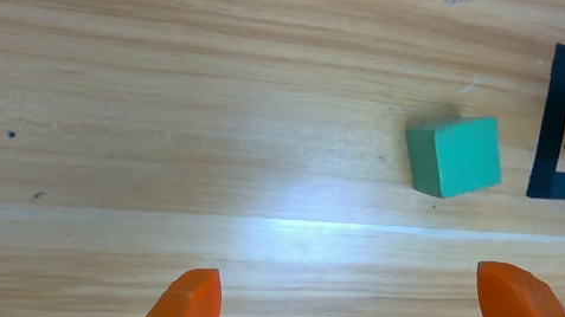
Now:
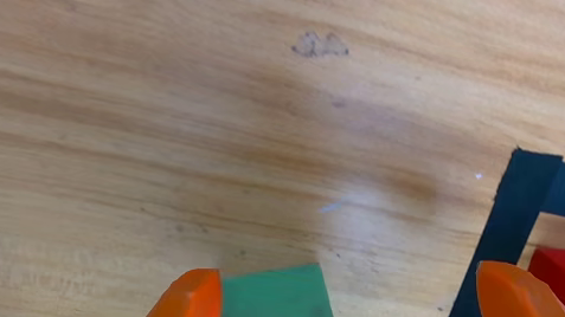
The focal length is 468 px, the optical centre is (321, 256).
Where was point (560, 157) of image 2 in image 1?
out of view
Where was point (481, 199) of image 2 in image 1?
[543, 75]
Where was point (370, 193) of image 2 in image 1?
[487, 77]
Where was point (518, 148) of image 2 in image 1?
[558, 43]
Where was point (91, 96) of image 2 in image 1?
[348, 34]
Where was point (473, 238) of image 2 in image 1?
[542, 100]
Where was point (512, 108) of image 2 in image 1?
[552, 21]
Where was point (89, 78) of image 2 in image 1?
[348, 25]
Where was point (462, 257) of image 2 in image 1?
[538, 113]
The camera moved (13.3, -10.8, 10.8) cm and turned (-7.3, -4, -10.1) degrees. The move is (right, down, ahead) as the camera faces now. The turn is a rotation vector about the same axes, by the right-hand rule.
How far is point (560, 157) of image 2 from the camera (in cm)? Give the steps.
Same point in image 1: out of view, so can't triangulate
Depth ≈ 17.1 cm
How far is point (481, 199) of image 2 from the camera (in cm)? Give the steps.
Same point in image 1: (543, 75)
Lens distortion: small
With the camera's turn undone = (543, 75) rotated by (7.3, 4, 10.1) degrees = (636, 44)
Shift in x = 636 - 481 = 155 px
Pixels from centre = 636 - 321 = 315 px
Depth = (focal length * move right - pixels from centre * move ahead) / shift = (468 * 13.3 - 315 * 10.8) / 155 = (6224.4 - 3402) / 155 = 2822.4 / 155 = 18.2 cm
